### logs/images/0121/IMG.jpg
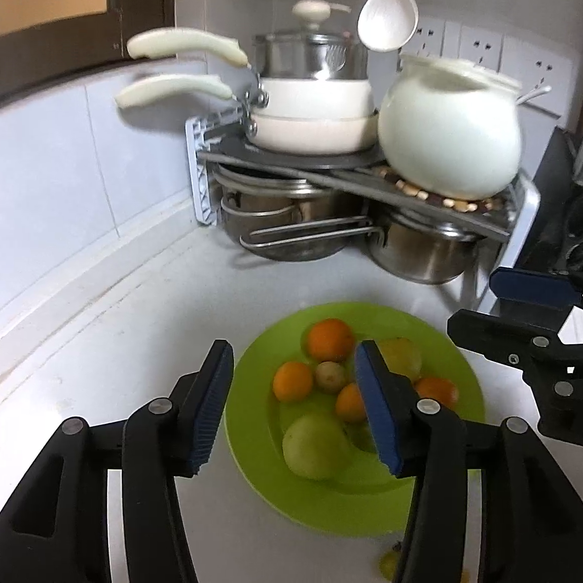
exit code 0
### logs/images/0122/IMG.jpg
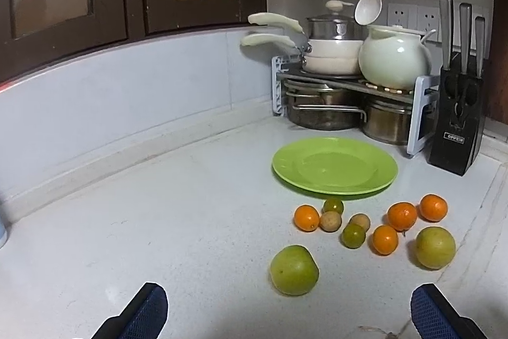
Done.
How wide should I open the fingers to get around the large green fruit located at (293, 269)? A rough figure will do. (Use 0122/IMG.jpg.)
0.05 meters

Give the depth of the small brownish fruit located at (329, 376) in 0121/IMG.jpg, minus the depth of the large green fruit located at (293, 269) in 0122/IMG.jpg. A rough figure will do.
-0.04 meters

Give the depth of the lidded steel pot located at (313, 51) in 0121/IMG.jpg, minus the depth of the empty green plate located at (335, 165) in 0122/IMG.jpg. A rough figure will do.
-0.26 meters

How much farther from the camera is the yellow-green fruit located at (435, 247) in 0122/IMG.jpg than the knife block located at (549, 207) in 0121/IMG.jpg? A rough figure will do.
0.07 meters

